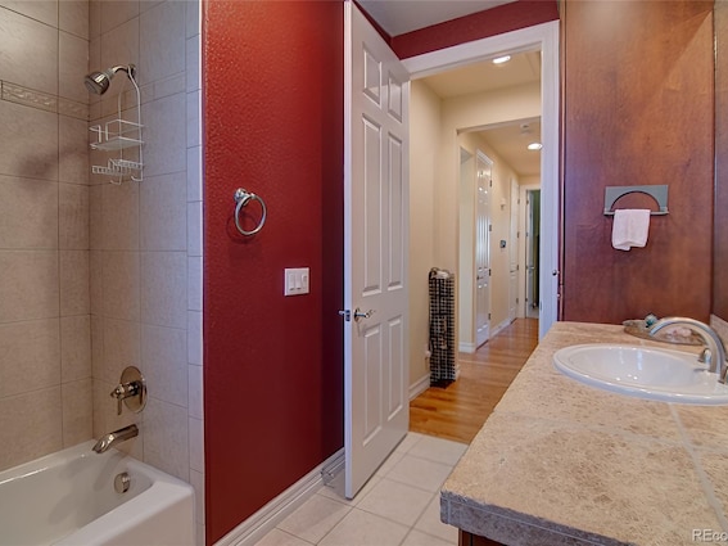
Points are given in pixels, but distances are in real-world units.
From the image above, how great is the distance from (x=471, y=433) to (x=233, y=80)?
242cm

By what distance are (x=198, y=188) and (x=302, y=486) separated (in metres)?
1.44

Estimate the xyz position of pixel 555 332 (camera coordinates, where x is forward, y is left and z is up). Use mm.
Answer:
(1631, -808, -249)

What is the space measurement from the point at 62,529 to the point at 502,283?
5677mm

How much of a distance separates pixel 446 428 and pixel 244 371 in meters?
1.66

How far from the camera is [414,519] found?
68.2 inches

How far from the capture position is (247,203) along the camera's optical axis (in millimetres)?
1517

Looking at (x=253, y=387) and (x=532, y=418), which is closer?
(x=532, y=418)

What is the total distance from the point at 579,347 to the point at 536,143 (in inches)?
178

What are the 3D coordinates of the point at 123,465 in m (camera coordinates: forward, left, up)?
(1.59, 0.98, -0.79)

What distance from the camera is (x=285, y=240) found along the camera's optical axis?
5.66ft

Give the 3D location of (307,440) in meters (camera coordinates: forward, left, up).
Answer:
(1.90, 0.28, -0.82)

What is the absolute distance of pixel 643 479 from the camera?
1.82 feet

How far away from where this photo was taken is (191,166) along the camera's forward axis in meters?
1.36

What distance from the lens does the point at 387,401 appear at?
2.24 m

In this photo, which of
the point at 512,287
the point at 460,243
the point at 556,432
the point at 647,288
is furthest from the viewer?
the point at 512,287

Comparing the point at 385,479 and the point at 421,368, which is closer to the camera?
the point at 385,479

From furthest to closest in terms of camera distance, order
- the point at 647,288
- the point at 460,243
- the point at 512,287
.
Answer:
1. the point at 512,287
2. the point at 460,243
3. the point at 647,288

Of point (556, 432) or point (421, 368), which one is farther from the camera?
point (421, 368)

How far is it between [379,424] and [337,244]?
3.34 feet

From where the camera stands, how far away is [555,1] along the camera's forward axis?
2.00m

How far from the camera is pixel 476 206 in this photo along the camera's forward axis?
450 cm

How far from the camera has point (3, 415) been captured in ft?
4.92
